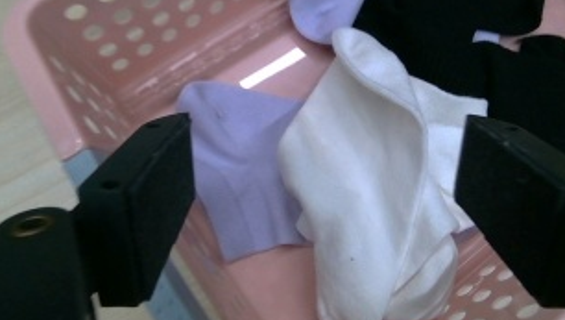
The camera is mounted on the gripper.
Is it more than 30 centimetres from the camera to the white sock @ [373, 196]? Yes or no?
No
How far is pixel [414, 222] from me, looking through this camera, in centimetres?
I'd say 17.5 centimetres.
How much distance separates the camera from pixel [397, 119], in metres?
About 0.187 metres from the camera.
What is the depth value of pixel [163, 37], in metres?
Around 0.211 metres.
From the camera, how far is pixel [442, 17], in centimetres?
21.4 centimetres or so.
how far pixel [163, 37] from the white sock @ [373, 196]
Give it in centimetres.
The distance is about 13.6 centimetres.
